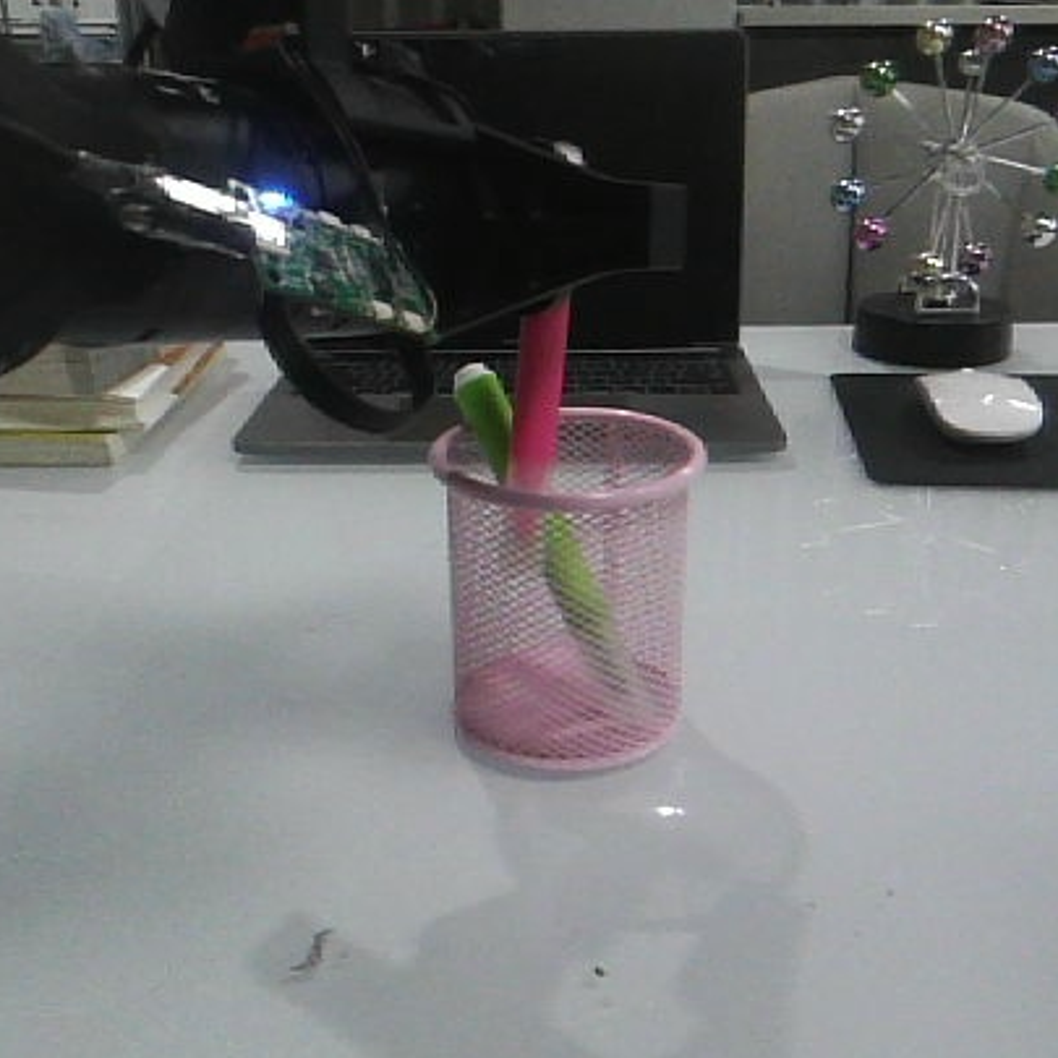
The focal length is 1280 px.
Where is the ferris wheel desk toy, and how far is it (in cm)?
(939, 314), 87.8 cm
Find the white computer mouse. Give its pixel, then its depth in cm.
(980, 406), 70.5 cm
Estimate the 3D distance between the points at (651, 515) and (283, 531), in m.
0.283
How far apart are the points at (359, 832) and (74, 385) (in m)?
0.388
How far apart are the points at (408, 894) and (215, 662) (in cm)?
16.4
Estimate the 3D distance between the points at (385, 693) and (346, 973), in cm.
15.2
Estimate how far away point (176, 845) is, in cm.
39.2
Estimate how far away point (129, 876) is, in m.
0.378
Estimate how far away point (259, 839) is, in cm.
39.4
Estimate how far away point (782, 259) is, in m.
1.123
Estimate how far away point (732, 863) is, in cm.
38.3
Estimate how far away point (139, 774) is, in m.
0.428
